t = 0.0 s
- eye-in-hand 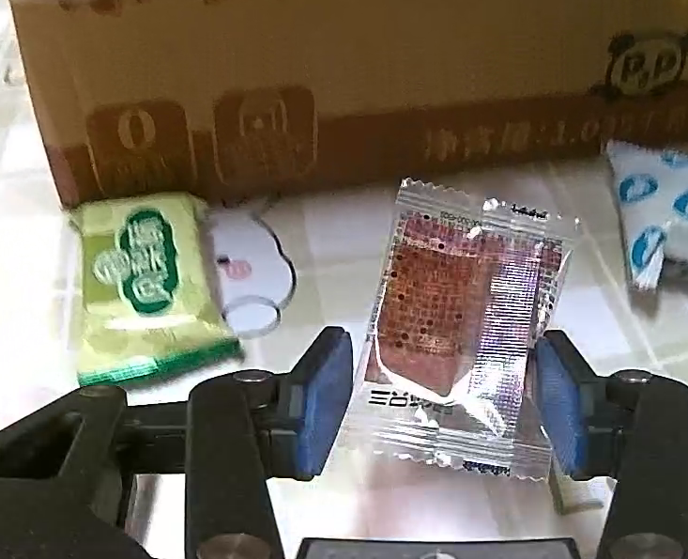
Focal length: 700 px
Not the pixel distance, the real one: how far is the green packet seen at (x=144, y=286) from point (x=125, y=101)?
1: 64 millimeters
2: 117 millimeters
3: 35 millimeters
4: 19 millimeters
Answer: 1
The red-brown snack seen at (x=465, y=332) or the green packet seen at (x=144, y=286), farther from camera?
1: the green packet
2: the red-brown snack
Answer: 1
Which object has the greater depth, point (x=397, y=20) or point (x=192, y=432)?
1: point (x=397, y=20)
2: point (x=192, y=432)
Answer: 1
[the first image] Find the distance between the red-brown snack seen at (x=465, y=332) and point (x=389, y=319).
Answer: 17 millimeters
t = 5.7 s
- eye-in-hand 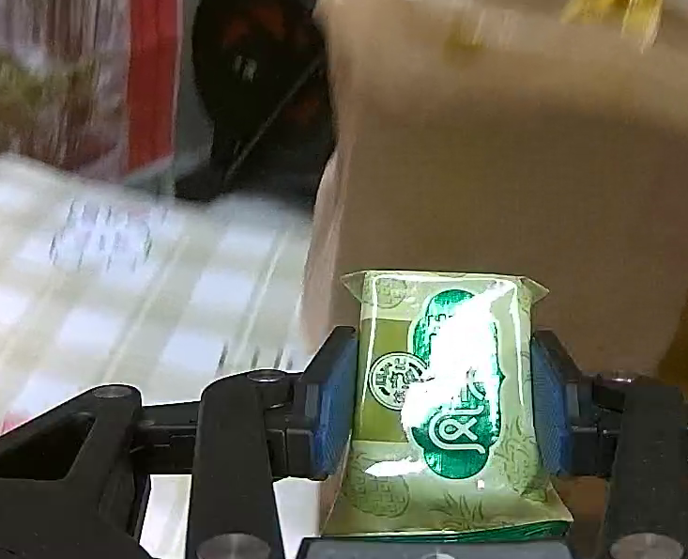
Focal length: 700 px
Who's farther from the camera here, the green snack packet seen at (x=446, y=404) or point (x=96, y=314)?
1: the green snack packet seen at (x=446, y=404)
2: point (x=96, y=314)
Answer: 2
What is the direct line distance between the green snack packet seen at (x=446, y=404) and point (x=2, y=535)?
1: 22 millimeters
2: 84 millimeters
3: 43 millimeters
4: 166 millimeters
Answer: 2
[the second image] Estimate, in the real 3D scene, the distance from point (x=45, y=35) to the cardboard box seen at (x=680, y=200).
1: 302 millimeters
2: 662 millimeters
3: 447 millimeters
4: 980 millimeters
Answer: 4
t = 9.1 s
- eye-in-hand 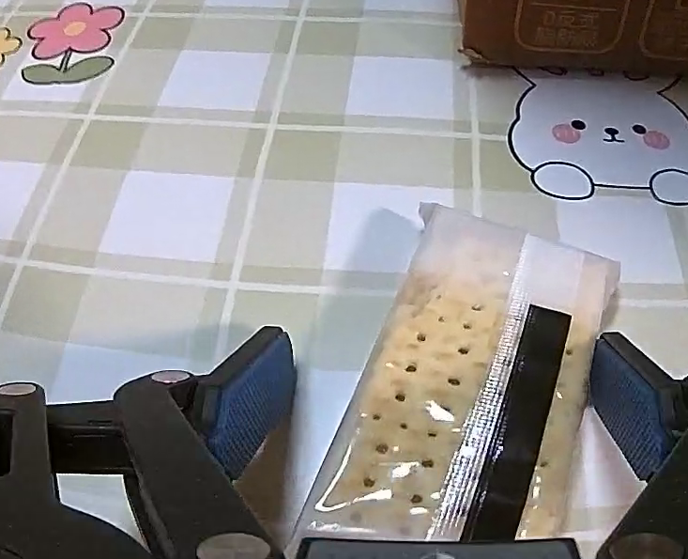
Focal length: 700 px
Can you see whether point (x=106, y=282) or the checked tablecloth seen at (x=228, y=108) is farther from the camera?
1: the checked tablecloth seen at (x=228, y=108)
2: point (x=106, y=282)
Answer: 1
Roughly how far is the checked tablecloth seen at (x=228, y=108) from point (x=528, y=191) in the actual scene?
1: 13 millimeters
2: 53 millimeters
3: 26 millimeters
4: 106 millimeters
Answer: 4
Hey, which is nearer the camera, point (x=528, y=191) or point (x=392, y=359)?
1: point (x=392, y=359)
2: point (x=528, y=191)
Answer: 1
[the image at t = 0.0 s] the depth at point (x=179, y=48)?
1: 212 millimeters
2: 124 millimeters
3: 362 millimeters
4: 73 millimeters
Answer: 1
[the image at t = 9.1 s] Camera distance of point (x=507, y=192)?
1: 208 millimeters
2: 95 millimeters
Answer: 1
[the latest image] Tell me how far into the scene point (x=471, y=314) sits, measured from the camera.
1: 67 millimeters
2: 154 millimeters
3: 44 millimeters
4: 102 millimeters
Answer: 2
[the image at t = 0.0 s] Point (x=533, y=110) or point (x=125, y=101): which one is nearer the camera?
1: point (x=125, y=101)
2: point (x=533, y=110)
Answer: 1
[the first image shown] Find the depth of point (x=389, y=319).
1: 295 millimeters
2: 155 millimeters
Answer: 2
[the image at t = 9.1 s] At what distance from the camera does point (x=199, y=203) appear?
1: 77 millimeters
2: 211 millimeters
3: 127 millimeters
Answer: 2
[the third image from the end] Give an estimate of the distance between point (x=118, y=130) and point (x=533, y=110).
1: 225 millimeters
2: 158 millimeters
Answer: 2
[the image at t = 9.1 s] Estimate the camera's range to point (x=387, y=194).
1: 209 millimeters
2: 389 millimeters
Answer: 1
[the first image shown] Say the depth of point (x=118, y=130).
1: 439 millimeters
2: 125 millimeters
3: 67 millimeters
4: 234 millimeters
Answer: 4
